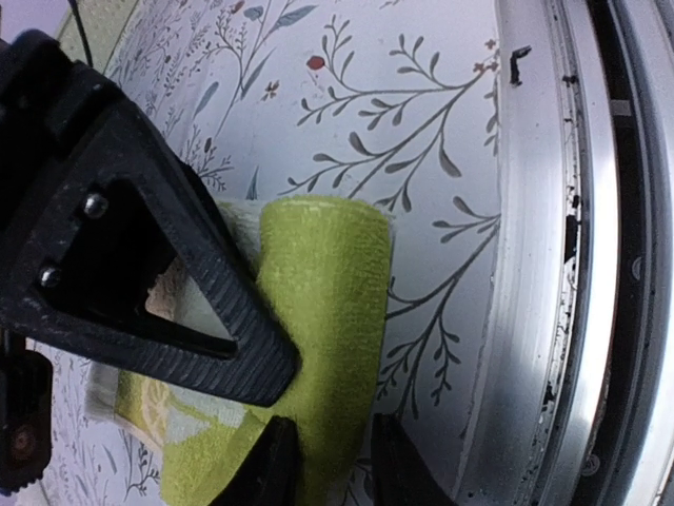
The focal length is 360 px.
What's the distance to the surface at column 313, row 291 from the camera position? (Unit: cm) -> Looks like 8.5 cm.
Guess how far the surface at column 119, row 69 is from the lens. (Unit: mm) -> It's 313 mm away.
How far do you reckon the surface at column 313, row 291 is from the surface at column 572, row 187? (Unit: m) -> Roughly 0.087 m in a straight line.
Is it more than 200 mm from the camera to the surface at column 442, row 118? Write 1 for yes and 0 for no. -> 0
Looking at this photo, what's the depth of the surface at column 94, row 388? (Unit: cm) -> It's 14.3 cm away.
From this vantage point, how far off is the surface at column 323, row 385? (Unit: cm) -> I'd say 8.4 cm.
